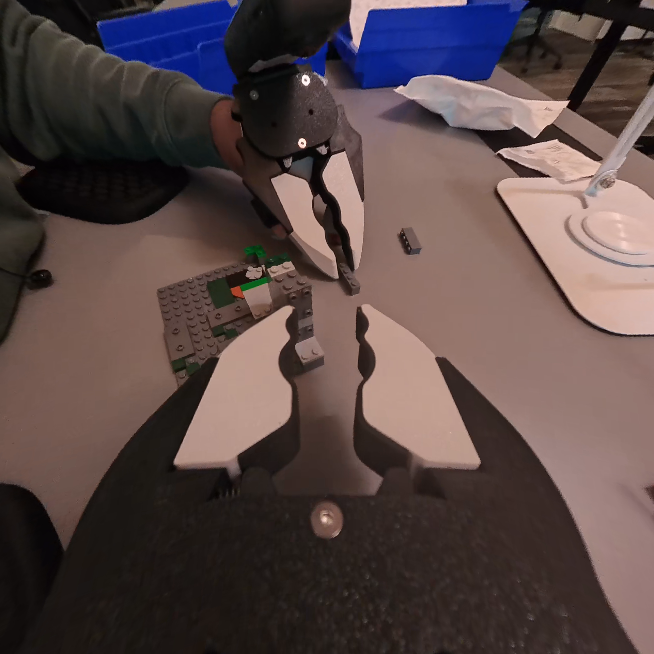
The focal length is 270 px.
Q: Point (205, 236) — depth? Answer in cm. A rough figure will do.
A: About 28cm.
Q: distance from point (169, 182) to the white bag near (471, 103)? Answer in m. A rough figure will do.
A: About 0.42m.
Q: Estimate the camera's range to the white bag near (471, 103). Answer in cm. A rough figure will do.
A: About 38cm.
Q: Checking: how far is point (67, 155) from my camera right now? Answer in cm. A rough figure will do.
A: About 32cm.
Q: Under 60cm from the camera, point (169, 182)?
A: Yes.
